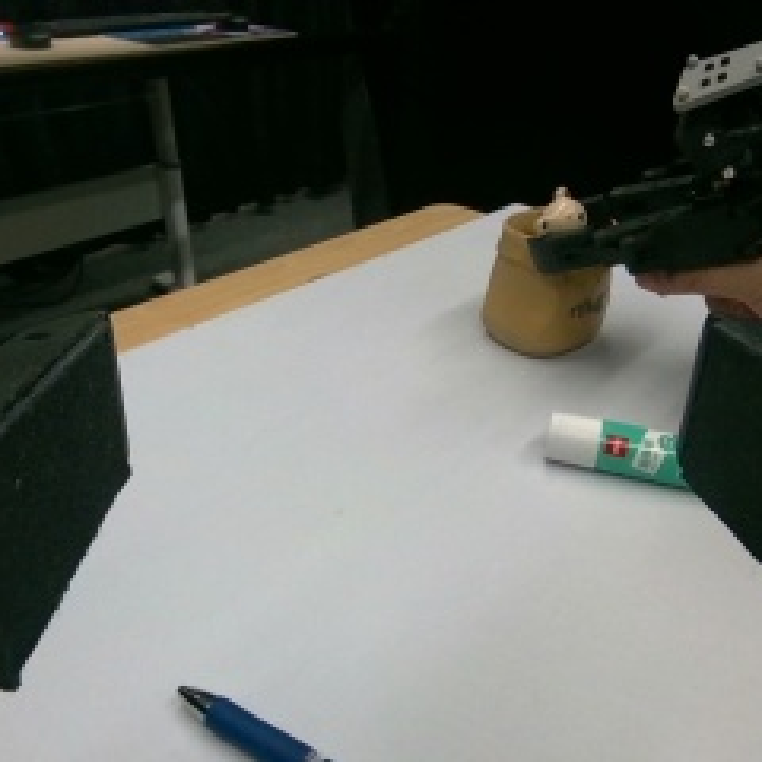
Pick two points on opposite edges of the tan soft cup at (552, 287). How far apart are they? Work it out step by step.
Real span ≈ 7.7 cm
Edges: (494, 272), (608, 302)
Apparent span = √((608 - 494)² + (302 - 272)²) = 118 px
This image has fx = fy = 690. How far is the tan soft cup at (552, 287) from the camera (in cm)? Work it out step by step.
Depth = focal length × real span / apparent span = 690 × 7.7 / 118 = 45.0 cm
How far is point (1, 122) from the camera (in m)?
1.865
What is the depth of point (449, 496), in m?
0.341
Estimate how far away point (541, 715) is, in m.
0.243
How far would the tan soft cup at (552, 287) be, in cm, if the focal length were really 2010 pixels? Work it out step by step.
Depth = focal length × real span / apparent span = 2010 × 7.7 / 118 = 131.2 cm
